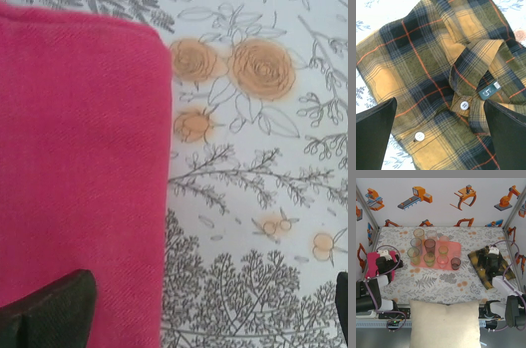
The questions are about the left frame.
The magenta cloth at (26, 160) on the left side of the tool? yes
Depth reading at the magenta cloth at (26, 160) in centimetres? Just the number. 15.8
